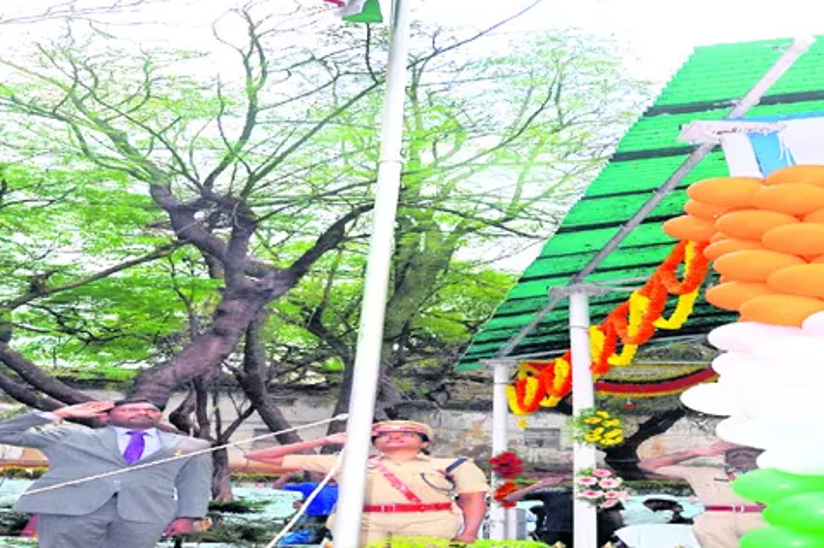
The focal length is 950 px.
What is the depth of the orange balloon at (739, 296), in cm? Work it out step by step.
Endpoints: (709, 288), (768, 293)
True size ≈ 15.3 cm
Size in pixels = √((768 - 709)² + (293 - 288)²) = 59 px
Depth = focal length · true size / size in pixels = 950 · 15.3 / 59 = 246.4 cm
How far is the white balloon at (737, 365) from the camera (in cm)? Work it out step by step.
Endpoints: (711, 366), (756, 361)
True size ≈ 11.2 cm
Size in pixels = √((756 - 711)² + (366 - 361)²) = 45 px
Depth = focal length · true size / size in pixels = 950 · 11.2 / 45 = 236.4 cm
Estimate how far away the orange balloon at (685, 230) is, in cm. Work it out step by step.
Endpoints: (664, 223), (712, 235)
True size ≈ 15.1 cm
Size in pixels = √((712 - 664)² + (235 - 223)²) = 49 px
Depth = focal length · true size / size in pixels = 950 · 15.1 / 49 = 292.8 cm
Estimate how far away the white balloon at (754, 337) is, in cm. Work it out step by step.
Endpoints: (708, 335), (800, 335)
True size ≈ 22.8 cm
Size in pixels = 800 - 708 = 92 px
Depth = focal length · true size / size in pixels = 950 · 22.8 / 92 = 235.4 cm
